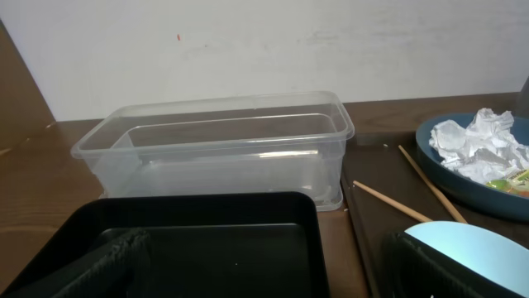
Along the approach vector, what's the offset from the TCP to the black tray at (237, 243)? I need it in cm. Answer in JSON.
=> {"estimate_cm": 14.8}
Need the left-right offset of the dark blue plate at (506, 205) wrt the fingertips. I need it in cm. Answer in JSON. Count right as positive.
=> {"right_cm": 24.9}
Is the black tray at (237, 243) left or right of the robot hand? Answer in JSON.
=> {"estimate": "left"}
